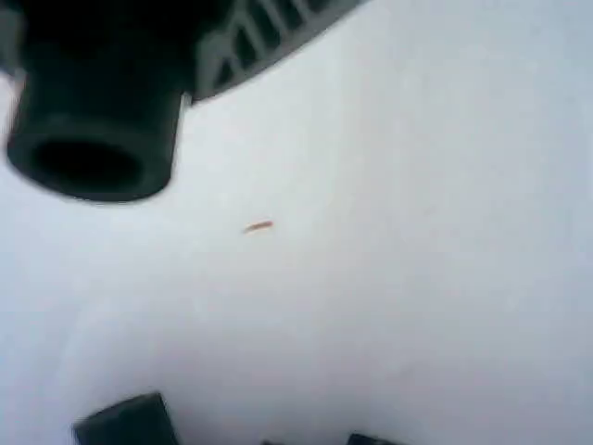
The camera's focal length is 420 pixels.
Prompt: Give the depth of the surface at <246, 394> relative to the camera. Tell me briefly.
Response: Its depth is about 234 millimeters.

Prompt: Please tell me the depth of the surface at <101, 387> as seen from the camera. Tell me briefly.
Response: That's 236 millimeters.

Prompt: how about the surface at <114, 365>, is it farther than 600 millimeters from the camera
Response: No.

Prompt: distance from camera to the surface at <139, 342>? Tell me briefly.
Response: Roughly 232 millimeters from the viewpoint.

